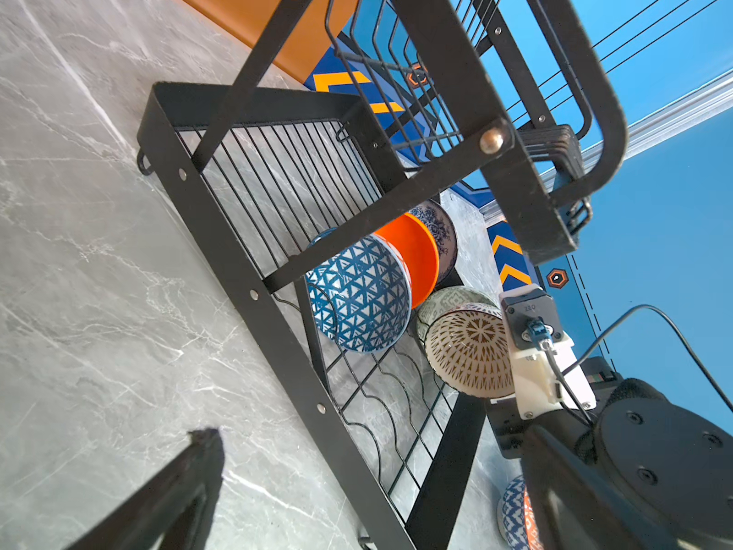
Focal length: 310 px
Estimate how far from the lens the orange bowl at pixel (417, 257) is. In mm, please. 339 millimeters
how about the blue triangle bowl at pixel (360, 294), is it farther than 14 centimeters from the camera yes
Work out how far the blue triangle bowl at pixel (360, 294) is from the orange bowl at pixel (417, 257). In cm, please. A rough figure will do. 8 centimeters
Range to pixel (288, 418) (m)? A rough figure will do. 0.28 meters
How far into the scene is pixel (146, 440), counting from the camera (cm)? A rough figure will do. 21 centimeters
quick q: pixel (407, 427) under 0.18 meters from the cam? no
